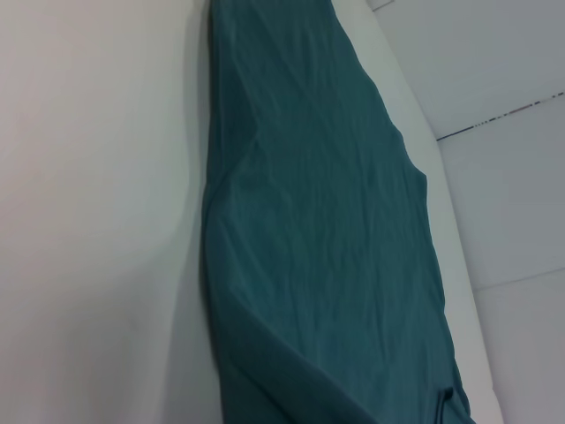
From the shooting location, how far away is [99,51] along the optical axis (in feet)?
0.793

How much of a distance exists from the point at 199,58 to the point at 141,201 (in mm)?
127

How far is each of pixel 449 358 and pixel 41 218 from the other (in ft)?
1.874

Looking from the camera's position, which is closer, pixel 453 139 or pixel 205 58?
pixel 205 58

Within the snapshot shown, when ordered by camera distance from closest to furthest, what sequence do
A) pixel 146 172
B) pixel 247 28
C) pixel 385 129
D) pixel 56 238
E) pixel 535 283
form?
pixel 56 238
pixel 146 172
pixel 247 28
pixel 385 129
pixel 535 283

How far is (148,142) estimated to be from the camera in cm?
25.2

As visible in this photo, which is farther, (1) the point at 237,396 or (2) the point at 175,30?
(2) the point at 175,30

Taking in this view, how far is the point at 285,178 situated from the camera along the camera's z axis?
0.377 metres

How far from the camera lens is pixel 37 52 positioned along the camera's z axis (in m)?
0.208

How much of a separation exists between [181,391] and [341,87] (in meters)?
0.444

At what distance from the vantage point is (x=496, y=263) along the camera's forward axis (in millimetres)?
1015

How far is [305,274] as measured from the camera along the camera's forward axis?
353mm

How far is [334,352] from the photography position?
14.04 inches

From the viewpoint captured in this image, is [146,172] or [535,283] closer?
[146,172]

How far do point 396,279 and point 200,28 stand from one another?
0.330 meters

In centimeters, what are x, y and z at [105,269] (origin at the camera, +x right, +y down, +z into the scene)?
(-6.4, 2.0, 20.4)

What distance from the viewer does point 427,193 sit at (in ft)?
2.975

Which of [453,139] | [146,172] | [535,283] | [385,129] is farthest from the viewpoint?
[453,139]

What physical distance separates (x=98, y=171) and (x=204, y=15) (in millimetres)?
176

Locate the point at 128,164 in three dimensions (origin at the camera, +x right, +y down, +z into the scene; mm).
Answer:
(-64, -22, 234)

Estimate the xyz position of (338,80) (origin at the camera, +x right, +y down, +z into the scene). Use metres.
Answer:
(0.068, -0.148, 0.591)

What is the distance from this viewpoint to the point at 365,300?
1.460 feet

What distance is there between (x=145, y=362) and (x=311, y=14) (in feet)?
1.507
